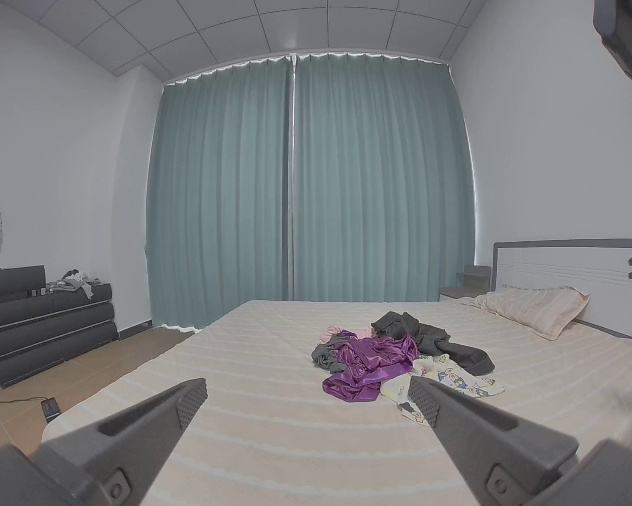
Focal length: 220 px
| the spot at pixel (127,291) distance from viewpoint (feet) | 5.4 |
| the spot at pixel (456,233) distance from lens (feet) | 6.0 |
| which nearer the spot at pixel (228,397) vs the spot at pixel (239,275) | spot at pixel (228,397) |
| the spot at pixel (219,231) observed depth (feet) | 6.3 |
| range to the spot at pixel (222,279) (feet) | 6.4 |
